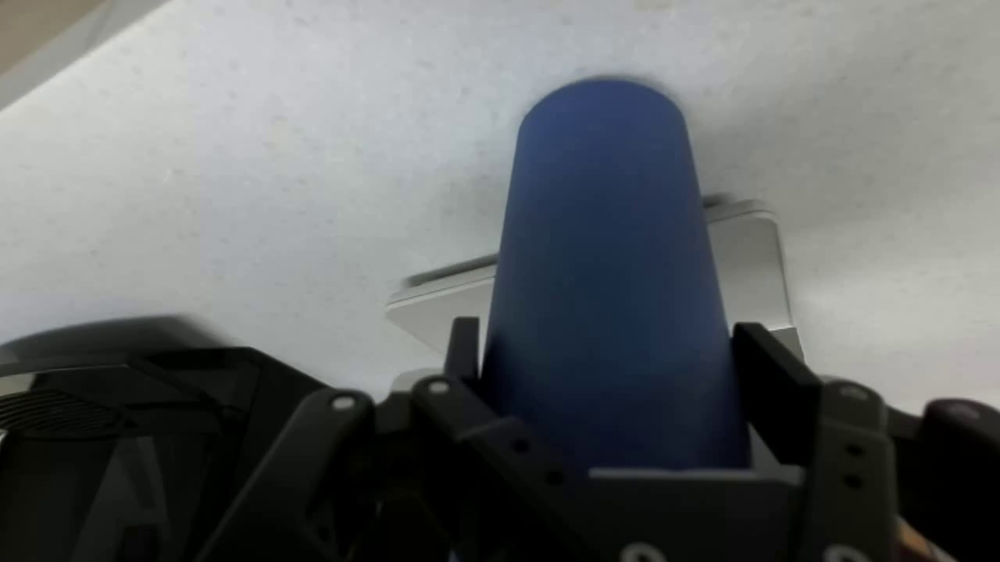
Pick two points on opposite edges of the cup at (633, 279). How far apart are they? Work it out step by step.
Physical span ≈ 6.2 cm
Edge pixels: (491, 307), (714, 264)
Apparent span = √((714 − 491)² + (307 − 264)²) = 227 px
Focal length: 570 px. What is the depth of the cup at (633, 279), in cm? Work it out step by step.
Distance from the camera = focal length × physical span ÷ apparent span = 570 × 6.2 ÷ 227 = 15.6 cm
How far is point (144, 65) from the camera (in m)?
0.189
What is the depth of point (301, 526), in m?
0.082
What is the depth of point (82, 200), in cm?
25.1
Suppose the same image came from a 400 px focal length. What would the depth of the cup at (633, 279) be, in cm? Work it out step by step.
Distance from the camera = focal length × physical span ÷ apparent span = 400 × 6.2 ÷ 227 = 10.9 cm
